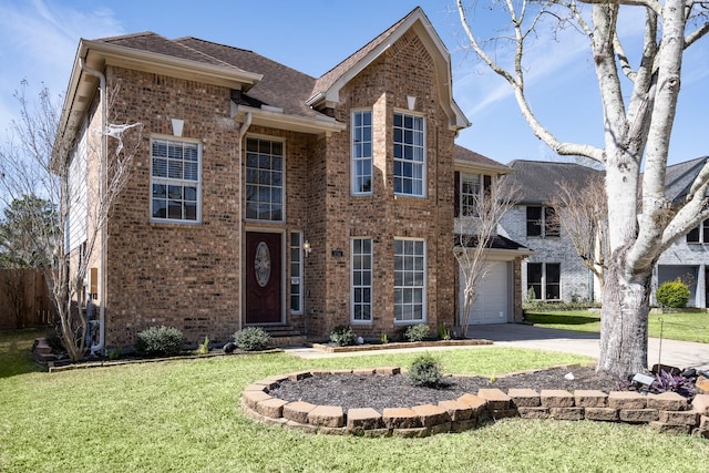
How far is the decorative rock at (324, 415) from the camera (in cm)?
499.2
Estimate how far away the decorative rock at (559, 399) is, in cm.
568.8
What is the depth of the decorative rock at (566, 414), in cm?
563.3
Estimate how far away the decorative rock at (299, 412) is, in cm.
521.5
